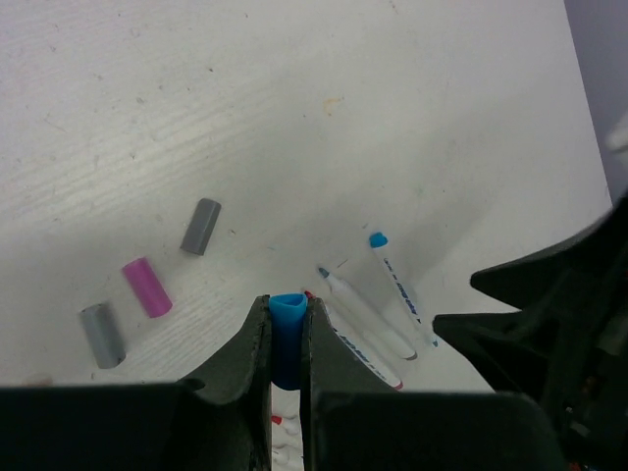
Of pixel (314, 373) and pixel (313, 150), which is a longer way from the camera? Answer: Pixel (313, 150)
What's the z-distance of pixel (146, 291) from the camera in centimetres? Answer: 19.6 centimeters
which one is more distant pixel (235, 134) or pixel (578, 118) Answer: Pixel (578, 118)
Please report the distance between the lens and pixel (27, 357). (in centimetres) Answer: 17.5 centimeters
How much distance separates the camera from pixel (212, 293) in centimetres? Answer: 22.0 centimeters
